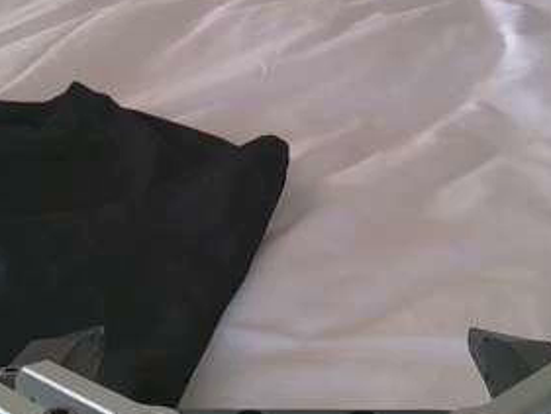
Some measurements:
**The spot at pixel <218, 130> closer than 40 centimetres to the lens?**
No.

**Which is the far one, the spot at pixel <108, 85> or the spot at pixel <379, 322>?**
The spot at pixel <108, 85>.

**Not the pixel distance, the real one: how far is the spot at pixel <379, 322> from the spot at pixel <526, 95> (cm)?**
30.4 centimetres.

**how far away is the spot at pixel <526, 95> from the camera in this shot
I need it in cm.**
57.9 centimetres.

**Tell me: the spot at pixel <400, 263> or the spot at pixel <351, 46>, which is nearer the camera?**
The spot at pixel <400, 263>.

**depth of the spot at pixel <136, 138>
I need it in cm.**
46.2 centimetres.

